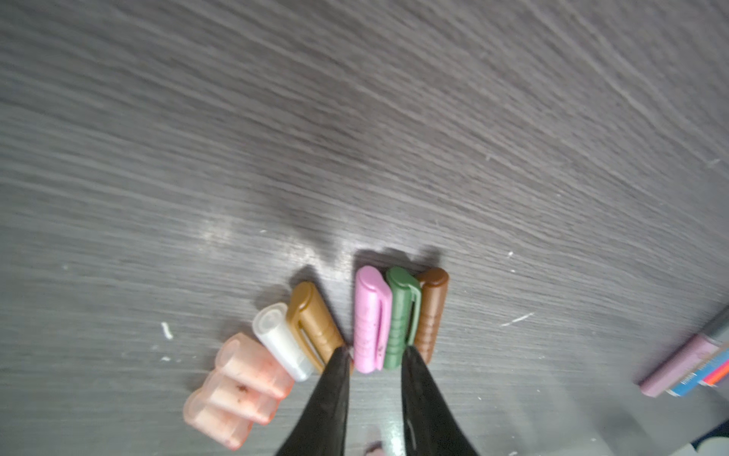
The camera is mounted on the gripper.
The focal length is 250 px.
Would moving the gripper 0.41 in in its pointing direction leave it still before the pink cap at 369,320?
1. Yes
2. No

1

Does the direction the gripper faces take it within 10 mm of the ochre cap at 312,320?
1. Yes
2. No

2

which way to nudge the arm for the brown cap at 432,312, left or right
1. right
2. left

1

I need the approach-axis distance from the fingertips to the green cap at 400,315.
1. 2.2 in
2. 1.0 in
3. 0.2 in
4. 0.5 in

2

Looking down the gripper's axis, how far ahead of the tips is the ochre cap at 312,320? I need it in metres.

0.016 m

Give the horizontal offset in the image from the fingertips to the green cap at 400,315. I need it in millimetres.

right: 14 mm

